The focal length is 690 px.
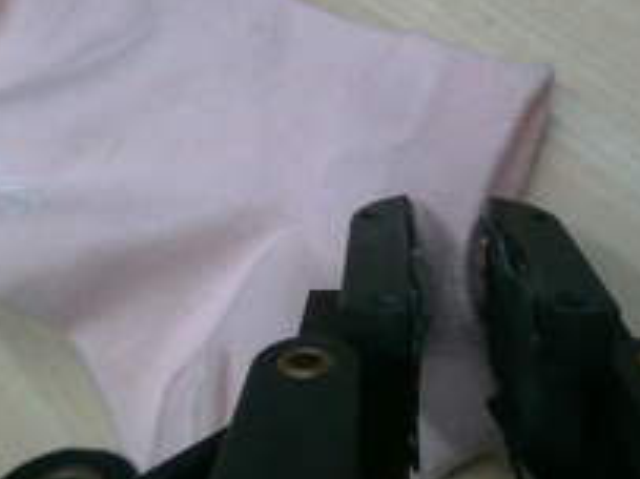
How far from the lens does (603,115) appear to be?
0.376 feet

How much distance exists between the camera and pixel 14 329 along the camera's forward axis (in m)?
0.140

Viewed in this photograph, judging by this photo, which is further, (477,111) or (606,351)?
(477,111)

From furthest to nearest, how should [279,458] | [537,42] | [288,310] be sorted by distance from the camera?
[537,42], [288,310], [279,458]

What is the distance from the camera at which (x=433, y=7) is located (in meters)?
0.131

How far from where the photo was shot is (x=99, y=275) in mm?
111

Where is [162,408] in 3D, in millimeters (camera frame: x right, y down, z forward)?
(-23, 25, 105)

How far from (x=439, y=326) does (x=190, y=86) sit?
64 mm

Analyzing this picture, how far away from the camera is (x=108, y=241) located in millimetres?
111

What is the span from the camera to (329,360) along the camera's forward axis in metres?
0.069

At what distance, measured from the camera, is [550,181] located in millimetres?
108

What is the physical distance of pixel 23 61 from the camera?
0.147m

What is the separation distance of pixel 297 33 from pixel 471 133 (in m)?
0.042

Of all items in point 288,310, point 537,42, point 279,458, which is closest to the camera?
point 279,458

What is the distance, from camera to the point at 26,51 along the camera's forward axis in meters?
0.147

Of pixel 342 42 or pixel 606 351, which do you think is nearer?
pixel 606 351

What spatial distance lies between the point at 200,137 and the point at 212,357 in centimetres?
3.8

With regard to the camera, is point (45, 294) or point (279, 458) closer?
point (279, 458)

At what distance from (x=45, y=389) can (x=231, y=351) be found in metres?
0.049

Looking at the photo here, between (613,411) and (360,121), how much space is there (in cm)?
6.3

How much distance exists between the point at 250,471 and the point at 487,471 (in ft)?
0.178

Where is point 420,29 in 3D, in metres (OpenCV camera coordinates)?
(0.019, -0.039, 0.125)

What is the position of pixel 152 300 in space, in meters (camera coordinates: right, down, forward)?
(-0.026, 0.010, 0.112)
